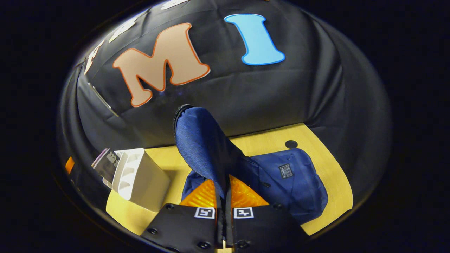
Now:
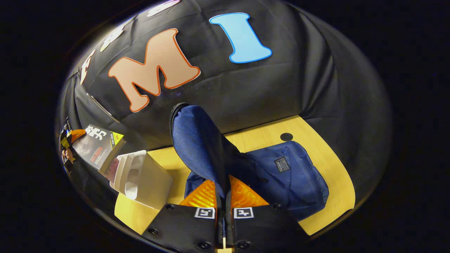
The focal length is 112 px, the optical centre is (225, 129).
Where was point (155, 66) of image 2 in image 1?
[163, 60]
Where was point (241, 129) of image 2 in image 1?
[245, 134]
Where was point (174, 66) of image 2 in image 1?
[183, 62]
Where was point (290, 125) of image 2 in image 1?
[295, 133]
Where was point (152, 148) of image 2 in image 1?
[150, 145]
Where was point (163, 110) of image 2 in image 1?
[166, 107]
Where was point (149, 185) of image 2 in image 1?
[144, 184]
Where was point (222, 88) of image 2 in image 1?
[230, 89]
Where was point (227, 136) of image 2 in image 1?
[231, 139]
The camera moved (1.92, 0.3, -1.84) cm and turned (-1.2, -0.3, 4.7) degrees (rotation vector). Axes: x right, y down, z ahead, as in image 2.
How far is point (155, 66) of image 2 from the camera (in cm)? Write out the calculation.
Same point in image 1: (163, 60)
Lens distortion: too large to triangulate
Depth ≈ 29.1 cm
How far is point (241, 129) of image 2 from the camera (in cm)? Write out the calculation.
Same point in image 1: (245, 134)
Lens distortion: small
Corrected for the turn = (245, 134) rotated by (1.2, 0.3, -4.7) degrees = (246, 130)
Shift in x = 246 - 241 = 5 px, too small to triangulate
Depth ≈ 53.9 cm
